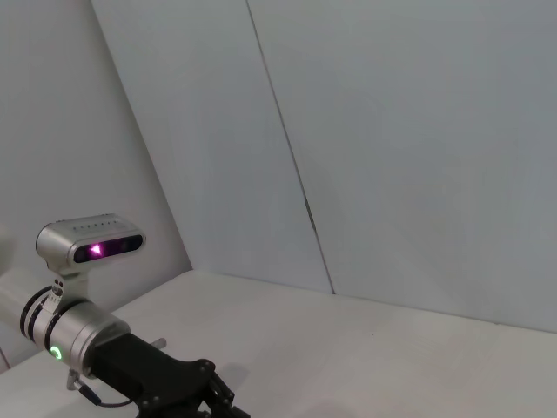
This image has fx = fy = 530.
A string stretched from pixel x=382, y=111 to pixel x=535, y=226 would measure 20.8 cm.
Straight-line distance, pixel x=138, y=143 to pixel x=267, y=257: 36.1 cm.
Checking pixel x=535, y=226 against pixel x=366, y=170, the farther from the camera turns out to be pixel x=366, y=170.
